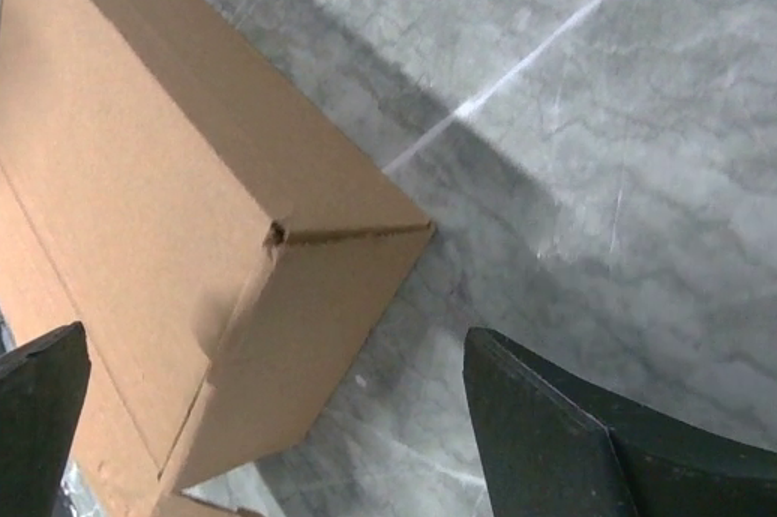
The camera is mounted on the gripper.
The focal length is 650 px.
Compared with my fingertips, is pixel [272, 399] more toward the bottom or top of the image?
bottom
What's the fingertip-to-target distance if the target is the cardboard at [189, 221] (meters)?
0.036 meters
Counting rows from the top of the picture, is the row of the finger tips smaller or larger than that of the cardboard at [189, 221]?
larger
